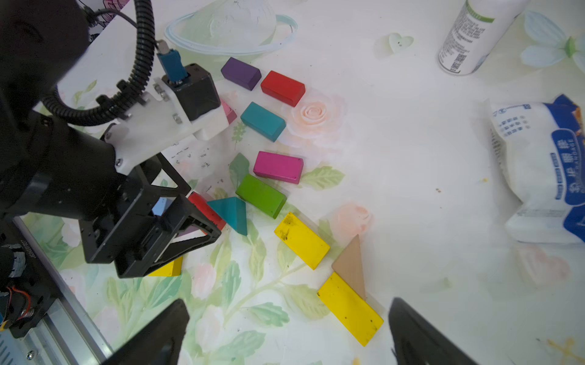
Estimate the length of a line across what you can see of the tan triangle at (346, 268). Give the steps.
Actual size ≈ 2.8 cm
Endpoints: (333, 270), (362, 267)
Size in the image = √((362 − 333)² + (270 − 267)²) = 29 px
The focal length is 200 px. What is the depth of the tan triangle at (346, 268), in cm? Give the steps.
Distance = focal length × actual size ÷ size in the image = 200 × 2.8 ÷ 29 = 19.3 cm
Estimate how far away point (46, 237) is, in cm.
31.9
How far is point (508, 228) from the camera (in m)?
0.188
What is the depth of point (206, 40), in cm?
37.3
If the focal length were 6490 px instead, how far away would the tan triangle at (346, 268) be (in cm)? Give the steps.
Distance = focal length × actual size ÷ size in the image = 6490 × 2.8 ÷ 29 = 626.6 cm
